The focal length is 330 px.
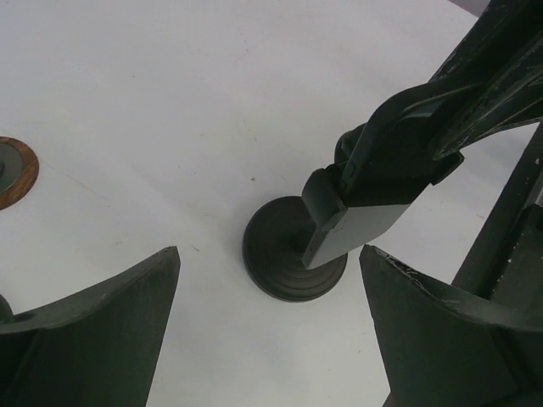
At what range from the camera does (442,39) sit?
0.536 meters

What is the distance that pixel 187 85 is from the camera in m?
0.435

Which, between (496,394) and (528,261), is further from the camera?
(528,261)

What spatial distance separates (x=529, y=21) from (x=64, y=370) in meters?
0.166

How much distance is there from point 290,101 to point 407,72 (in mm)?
195

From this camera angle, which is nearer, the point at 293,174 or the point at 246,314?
the point at 246,314

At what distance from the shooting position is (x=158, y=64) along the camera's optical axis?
1.456ft

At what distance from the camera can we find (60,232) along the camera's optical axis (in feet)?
1.110

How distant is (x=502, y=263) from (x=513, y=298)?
4.0cm

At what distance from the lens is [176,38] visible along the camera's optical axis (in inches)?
18.36

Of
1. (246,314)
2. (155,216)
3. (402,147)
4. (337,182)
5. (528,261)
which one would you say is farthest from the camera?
(528,261)

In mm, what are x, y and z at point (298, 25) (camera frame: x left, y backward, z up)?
(-37, -508, 280)

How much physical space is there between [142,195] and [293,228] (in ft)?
0.559

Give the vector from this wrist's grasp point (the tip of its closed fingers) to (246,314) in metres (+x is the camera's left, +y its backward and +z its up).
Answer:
(0.026, -0.179, -0.089)

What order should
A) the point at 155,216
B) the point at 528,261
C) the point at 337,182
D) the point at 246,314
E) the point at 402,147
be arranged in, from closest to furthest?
the point at 402,147 → the point at 337,182 → the point at 246,314 → the point at 155,216 → the point at 528,261

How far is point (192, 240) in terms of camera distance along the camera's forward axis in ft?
1.154

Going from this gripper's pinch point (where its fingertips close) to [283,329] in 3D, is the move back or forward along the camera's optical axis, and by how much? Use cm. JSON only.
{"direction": "forward", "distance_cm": 17.7}

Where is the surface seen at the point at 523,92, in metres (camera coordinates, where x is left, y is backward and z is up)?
(-0.091, -0.120, 0.042)

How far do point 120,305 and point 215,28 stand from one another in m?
0.491

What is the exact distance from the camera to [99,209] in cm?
35.4

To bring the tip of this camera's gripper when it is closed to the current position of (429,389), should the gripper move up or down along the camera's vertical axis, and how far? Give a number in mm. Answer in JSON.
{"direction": "down", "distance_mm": 29}

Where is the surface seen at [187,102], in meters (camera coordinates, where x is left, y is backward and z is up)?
(0.111, -0.424, 0.134)

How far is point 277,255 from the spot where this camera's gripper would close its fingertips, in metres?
0.199

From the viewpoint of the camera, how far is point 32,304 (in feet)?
1.012

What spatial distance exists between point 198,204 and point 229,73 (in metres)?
0.199

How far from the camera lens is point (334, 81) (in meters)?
0.469

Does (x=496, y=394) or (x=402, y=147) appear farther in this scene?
(x=402, y=147)
